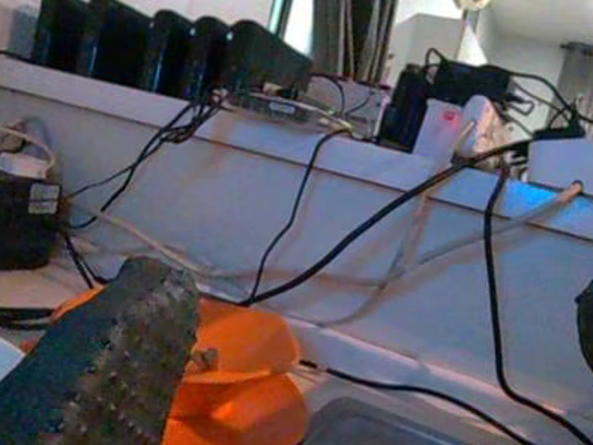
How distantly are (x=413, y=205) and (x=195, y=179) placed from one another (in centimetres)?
25.7

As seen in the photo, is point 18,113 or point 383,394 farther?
point 18,113

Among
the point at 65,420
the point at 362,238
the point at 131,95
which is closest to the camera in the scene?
the point at 65,420

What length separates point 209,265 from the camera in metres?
0.683

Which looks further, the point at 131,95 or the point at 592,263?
the point at 131,95

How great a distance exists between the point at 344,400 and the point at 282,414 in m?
0.090

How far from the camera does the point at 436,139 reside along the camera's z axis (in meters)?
0.627

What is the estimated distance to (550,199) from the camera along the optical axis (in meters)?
0.501

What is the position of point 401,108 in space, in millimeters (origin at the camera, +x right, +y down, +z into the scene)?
(115, -122, 652)

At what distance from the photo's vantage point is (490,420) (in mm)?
549

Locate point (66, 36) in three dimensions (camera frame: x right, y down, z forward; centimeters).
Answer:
(-31.3, -25.4, 86.3)

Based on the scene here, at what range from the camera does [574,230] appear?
50.9 cm

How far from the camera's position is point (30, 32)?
35.86 inches

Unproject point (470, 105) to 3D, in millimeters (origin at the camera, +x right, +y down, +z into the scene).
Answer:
(169, -112, 574)

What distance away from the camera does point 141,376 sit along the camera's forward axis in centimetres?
7.9

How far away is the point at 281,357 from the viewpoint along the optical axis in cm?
49.7

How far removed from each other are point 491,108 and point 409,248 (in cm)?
15.7

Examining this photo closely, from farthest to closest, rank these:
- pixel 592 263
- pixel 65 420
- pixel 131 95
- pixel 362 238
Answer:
pixel 131 95
pixel 362 238
pixel 592 263
pixel 65 420

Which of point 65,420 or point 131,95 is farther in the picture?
point 131,95

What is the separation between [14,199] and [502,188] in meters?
0.528

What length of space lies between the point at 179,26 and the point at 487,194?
473 millimetres

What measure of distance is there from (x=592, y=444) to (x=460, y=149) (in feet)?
0.966

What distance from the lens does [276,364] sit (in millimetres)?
489
